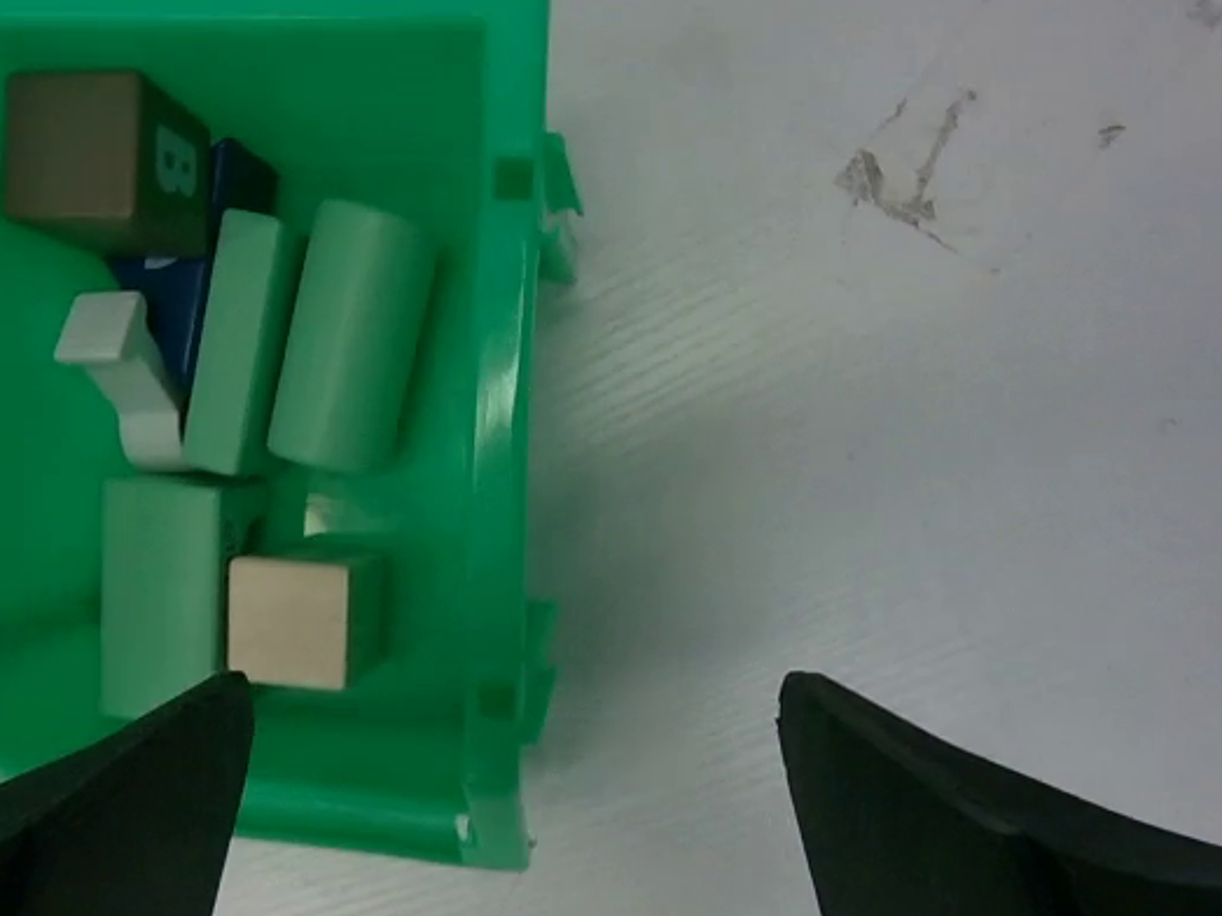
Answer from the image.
[request] what move in the camera's directions, left/right, up/down and forward/back, gets the light green block at x=258, y=258 to where the tan wooden cube at x=304, y=613 is? In meters, please. Use signs: + is left and down and forward.
[reply] (-0.008, +0.080, +0.009)
[request] Does the width of the tan wooden cube at x=304, y=613 fall short of 0.02 m?
[reply] No.
[request] Given the bright green plastic bin at x=398, y=99, is the tan wooden cube at x=304, y=613 down or up from it in the picture?
[reply] down
[request] In this wrist photo, which way must the green cylinder at x=365, y=274 be shifted sideways to sit at the horizontal centre?
[reply] right
[request] Is the green cylinder at x=365, y=274 too wide to grasp if the fingers open to 0.05 m?
[reply] No.
[request] Is the measured width of the light green block at x=258, y=258 below 0.04 m?
[reply] Yes.
